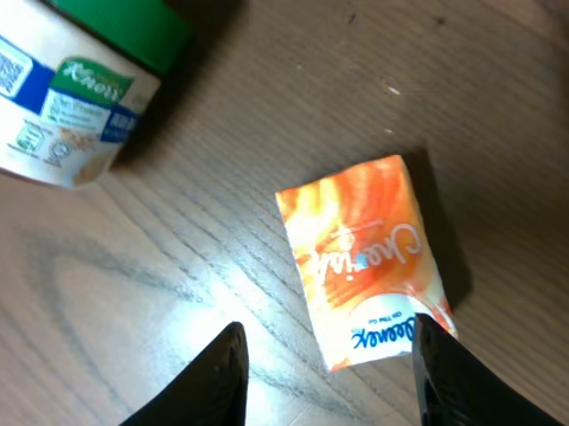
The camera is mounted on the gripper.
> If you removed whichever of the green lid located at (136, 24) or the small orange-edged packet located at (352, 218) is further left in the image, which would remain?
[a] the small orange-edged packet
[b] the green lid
[a] the small orange-edged packet
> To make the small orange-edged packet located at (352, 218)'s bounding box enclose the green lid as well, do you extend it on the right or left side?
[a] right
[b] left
[b] left
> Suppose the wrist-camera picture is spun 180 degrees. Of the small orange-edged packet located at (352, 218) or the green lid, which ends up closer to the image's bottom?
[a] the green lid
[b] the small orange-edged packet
[a] the green lid
